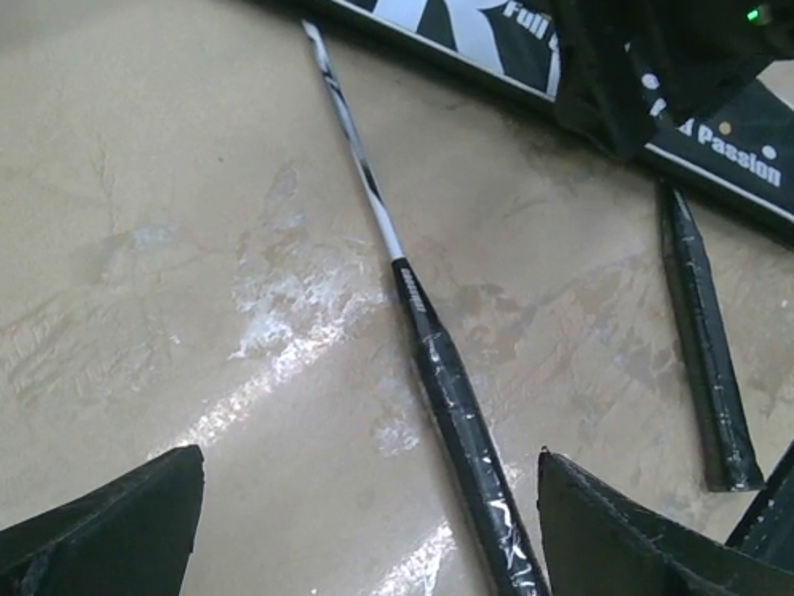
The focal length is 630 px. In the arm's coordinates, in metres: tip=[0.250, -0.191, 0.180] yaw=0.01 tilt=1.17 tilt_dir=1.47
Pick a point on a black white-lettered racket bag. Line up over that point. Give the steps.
Black white-lettered racket bag: at (759, 157)
Where the gripper would land: (291, 518)
Offset right in the picture ≈ 0.310 m
Offset up in the picture ≈ 0.252 m
Picture right, in the arm's axes = (cos(yaw), sin(yaw)) = (cos(0.01), sin(0.01)) = (1.000, 0.010)
Picture up, in the arm's axes = (-sin(yaw), cos(yaw)) = (-0.010, 1.000)
Move = offset right × picture right + offset up × picture up = 0.310 × (1.000, 0.010) + 0.252 × (-0.010, 1.000) = (0.307, 0.255) m
Target = tip + move = (0.250, -0.191) + (0.307, 0.255) = (0.557, 0.064) m
Distance to move = √(0.307² + 0.255²) = 0.399 m
Lined up already (within 0.02 m)? 0.399 ≥ 0.02, so no
